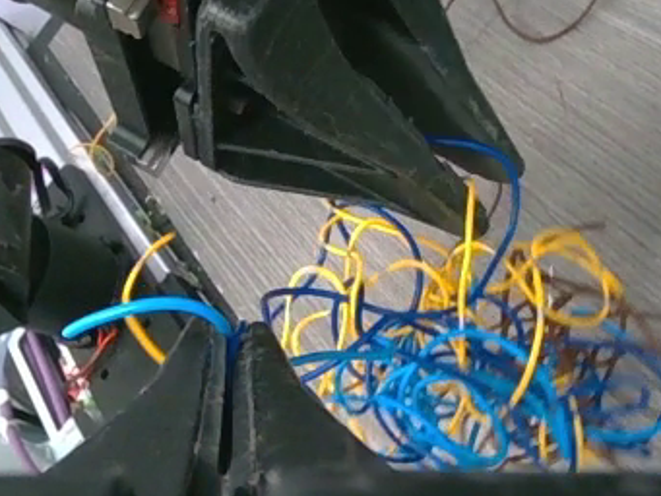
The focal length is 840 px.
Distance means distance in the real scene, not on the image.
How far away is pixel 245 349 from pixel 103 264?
362 millimetres

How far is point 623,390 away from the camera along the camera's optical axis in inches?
12.84

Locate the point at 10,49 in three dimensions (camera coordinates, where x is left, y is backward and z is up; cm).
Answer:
(25.6, -64.4, 15.9)

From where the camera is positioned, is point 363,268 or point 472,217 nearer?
point 472,217

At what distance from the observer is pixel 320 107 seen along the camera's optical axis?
0.183m

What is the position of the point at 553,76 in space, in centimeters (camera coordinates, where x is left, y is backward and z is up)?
(-9.7, -38.0, 7.6)

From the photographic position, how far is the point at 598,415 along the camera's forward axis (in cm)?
32.8

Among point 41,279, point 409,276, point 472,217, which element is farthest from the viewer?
point 41,279

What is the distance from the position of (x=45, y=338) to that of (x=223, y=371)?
1.466 feet

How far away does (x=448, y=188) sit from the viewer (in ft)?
0.728

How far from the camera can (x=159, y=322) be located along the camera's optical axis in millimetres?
456

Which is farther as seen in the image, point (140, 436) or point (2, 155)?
point (2, 155)

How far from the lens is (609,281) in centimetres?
33.5

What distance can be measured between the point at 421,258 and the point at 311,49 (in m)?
0.223

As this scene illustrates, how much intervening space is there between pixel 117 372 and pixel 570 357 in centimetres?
24.9

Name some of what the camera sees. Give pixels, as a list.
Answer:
- light blue cable (134, 307)

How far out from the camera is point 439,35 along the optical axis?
207 mm

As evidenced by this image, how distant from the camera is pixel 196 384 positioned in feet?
0.351
